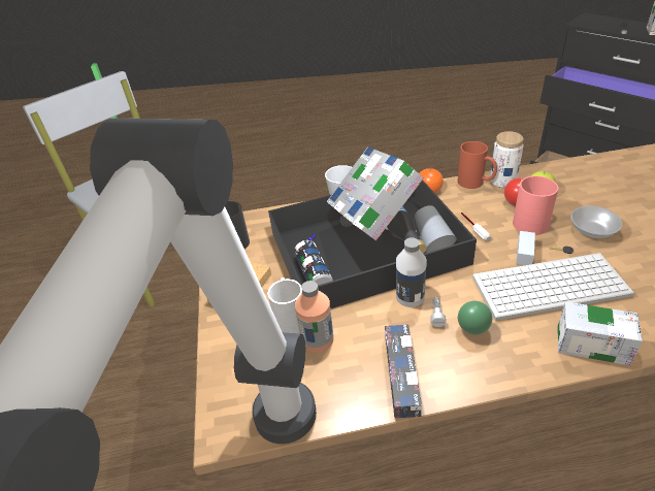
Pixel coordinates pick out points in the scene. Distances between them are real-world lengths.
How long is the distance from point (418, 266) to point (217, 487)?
1.12m

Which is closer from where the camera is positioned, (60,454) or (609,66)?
(60,454)

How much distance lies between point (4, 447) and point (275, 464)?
1552mm

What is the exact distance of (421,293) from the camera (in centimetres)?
105.4

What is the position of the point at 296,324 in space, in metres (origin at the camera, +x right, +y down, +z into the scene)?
(-0.061, 0.157, 1.018)

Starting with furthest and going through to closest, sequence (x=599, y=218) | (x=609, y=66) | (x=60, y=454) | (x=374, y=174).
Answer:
1. (x=609, y=66)
2. (x=599, y=218)
3. (x=374, y=174)
4. (x=60, y=454)

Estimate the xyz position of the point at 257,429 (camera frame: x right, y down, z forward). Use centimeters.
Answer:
(-11.9, 31.5, 87.6)

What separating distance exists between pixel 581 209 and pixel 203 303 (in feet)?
3.04

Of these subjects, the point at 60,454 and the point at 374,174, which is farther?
the point at 374,174

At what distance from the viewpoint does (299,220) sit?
50.92 inches

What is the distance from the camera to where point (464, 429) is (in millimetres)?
1722

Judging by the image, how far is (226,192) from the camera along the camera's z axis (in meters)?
0.47

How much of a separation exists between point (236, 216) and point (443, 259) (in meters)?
0.48

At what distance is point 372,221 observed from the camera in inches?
41.97

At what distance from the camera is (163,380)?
78.67 inches

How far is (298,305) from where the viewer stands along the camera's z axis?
94.8 cm

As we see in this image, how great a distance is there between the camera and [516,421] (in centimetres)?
172.7
